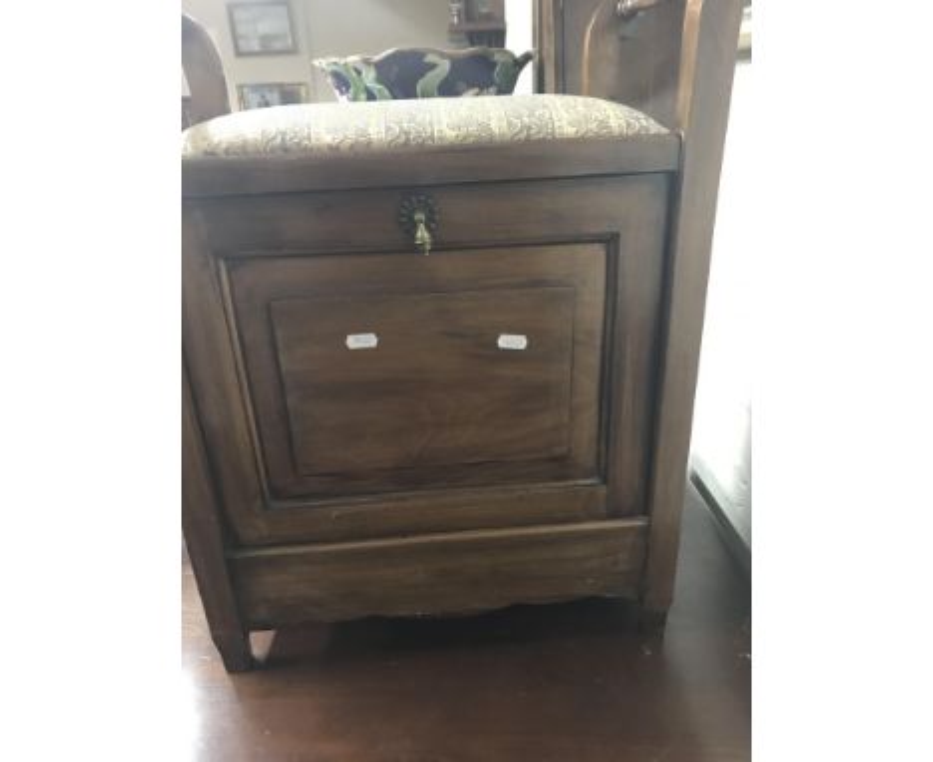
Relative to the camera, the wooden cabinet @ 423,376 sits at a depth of 82.6 cm.
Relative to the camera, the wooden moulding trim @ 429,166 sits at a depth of 74.0 cm.
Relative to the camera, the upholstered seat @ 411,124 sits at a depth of 74.7 cm.
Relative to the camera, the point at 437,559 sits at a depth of 90.3 cm.
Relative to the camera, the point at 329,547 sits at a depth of 88.6 cm.
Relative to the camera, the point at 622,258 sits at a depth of 78.9 cm.
